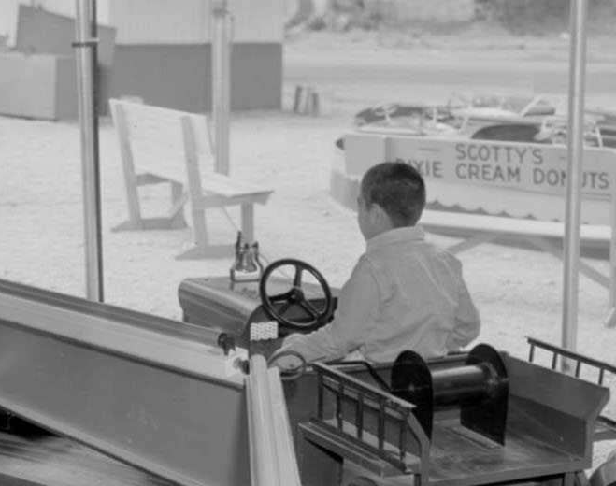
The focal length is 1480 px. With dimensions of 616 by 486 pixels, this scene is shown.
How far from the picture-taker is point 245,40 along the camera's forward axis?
2255cm

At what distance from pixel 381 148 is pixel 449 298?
6.55m

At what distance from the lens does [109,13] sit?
21267mm

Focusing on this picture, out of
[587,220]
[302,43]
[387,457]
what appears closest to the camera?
[387,457]

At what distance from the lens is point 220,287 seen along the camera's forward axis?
6.49 metres

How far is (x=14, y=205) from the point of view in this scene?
13.4 metres

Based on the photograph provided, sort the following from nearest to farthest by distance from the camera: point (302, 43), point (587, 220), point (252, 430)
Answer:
point (252, 430) → point (587, 220) → point (302, 43)

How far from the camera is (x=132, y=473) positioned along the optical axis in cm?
528

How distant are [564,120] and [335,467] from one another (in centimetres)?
912

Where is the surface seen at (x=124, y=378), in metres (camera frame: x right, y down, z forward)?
(-0.58, 0.43, 4.66)

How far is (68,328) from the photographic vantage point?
4.77 m

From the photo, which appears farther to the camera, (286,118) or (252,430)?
(286,118)

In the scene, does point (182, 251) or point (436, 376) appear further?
point (182, 251)

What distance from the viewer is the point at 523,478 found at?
190 inches

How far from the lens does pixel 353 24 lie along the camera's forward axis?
4222 centimetres

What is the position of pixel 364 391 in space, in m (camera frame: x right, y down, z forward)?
(0.18, 0.47, 4.68)

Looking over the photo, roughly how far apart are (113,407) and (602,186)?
6259mm

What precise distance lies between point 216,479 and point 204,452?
0.09m

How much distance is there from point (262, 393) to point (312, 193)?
11.3 metres

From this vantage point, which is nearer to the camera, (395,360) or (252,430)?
(252,430)

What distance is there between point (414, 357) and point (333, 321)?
558mm

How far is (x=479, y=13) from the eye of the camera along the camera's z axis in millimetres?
42802

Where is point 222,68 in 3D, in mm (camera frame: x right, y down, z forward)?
(-705, -1423, 12126)
